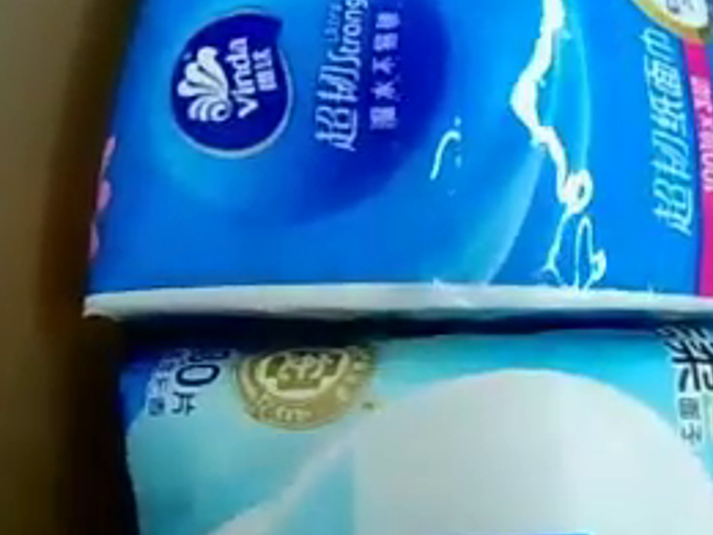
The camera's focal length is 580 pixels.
### need distance the point at (146, 434) to the blue tissue pack at pixel (420, 17)
Report lengths in millimetres.
Around 64 millimetres.

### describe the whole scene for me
two plastic-wrapped packages lie next to each other, seen close up and a bit blurry, with their printing turned sideways. the upper one is bright blue with a vinda logo and white splash graphics, and the lower one is pale aqua and white with a gold round emblem. a plain brownish surface shows along the left side.

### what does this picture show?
a blurry close-up of a blue vinda tissue pack beside a pale aqua and white package.

### How far do you reckon the point at (596, 237) is from the point at (45, 226) in millimetres?
Around 81 millimetres.

### What distance is the blue tissue pack at pixel (420, 17) from the camera at in millimetres?
Around 68 millimetres.

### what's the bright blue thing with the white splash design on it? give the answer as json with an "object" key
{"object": "pack of tissues"}

